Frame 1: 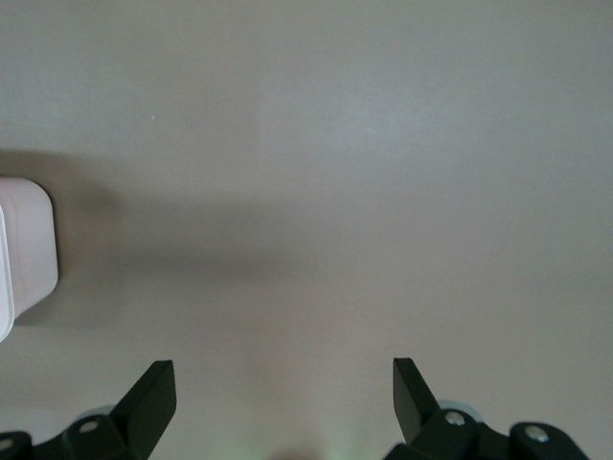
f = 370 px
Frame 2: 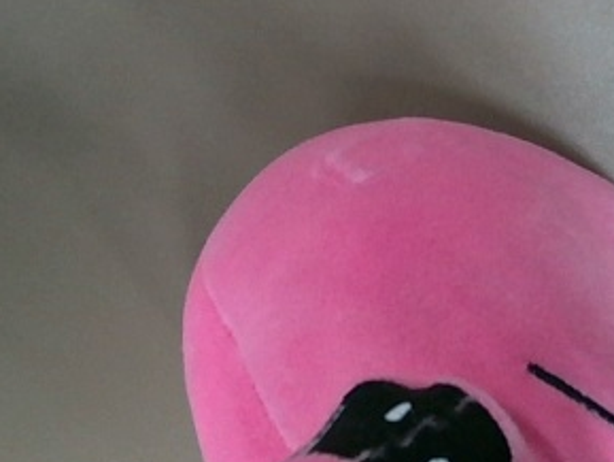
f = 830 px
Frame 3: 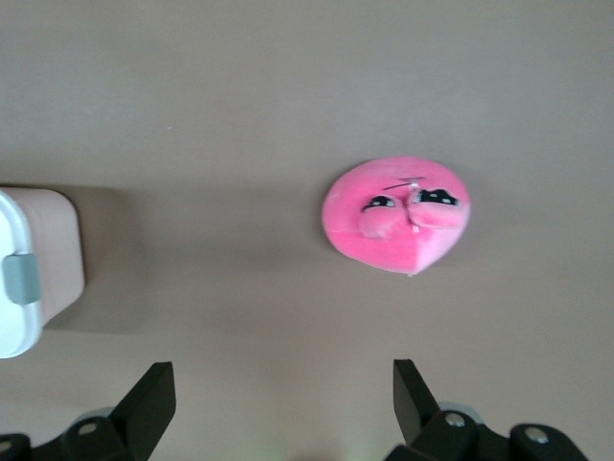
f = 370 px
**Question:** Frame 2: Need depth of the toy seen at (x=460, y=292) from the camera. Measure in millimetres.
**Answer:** 181 mm

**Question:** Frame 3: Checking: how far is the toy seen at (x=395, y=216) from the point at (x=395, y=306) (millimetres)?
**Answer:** 266 mm

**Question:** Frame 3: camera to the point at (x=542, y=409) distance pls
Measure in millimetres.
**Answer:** 625 mm

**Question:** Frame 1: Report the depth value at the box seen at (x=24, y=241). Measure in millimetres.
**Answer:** 500 mm

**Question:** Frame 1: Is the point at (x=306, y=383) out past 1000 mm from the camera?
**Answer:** no

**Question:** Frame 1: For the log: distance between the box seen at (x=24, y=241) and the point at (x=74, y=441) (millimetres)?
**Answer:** 517 mm

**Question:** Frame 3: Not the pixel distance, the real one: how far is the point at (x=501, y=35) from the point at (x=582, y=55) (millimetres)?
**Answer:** 113 mm

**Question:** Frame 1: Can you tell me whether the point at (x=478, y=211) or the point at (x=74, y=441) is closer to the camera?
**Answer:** the point at (x=74, y=441)

